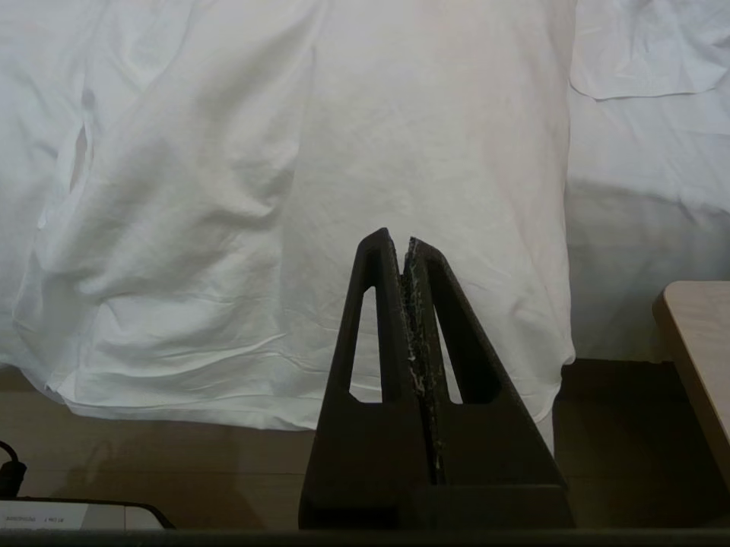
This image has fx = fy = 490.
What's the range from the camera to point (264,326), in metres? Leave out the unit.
0.334

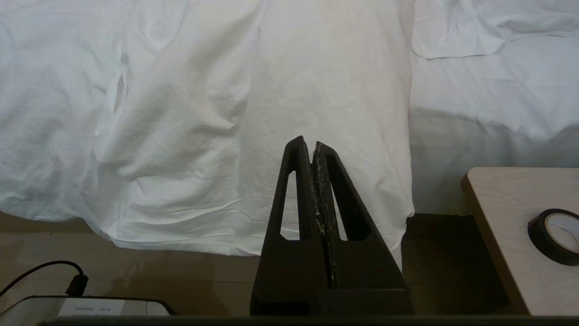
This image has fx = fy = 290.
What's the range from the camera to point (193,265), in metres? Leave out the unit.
0.776

